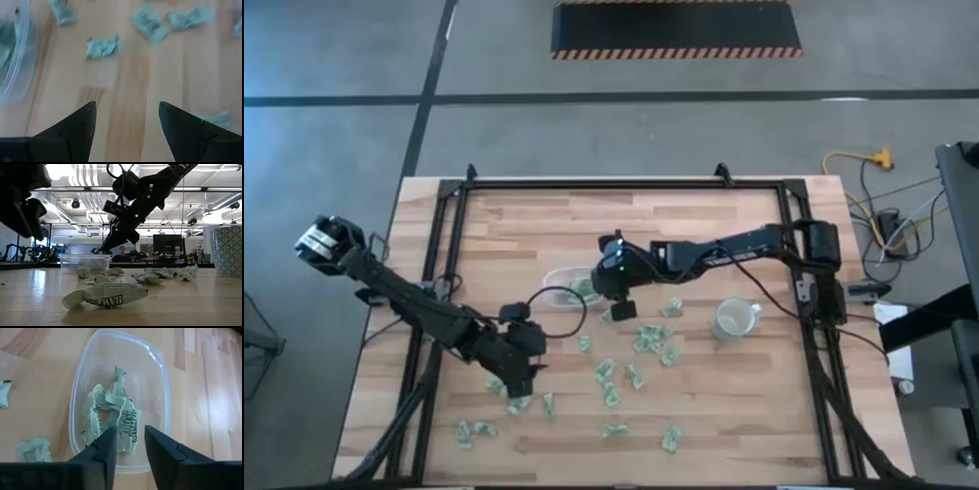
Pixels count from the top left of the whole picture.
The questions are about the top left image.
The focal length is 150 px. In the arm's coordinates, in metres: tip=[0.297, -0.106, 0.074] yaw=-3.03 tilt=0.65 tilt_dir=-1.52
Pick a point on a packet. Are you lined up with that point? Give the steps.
Packet: at (102, 47)
Where the gripper would land if lowered vertically: (121, 115)
Error right in the image ≈ -0.024 m
Error up in the image ≈ 0.085 m
Image right, in the arm's axes = (cos(yaw), sin(yaw)) = (cos(-3.03), sin(-3.03)) = (-0.994, -0.111)
Image up, in the arm's axes = (-sin(yaw), cos(yaw)) = (0.111, -0.994)
Move = error right · image right + error up · image up = -0.024 · (-0.994, -0.111) + 0.085 · (0.111, -0.994) = (0.033, -0.082) m
New position = tip + move = (0.297, -0.106) + (0.033, -0.082) = (0.330, -0.188) m
Length of the move = √(0.033² + (-0.082)²) = 0.088 m
Lined up (within 0.02 m)? 0.088 ≥ 0.02, so no
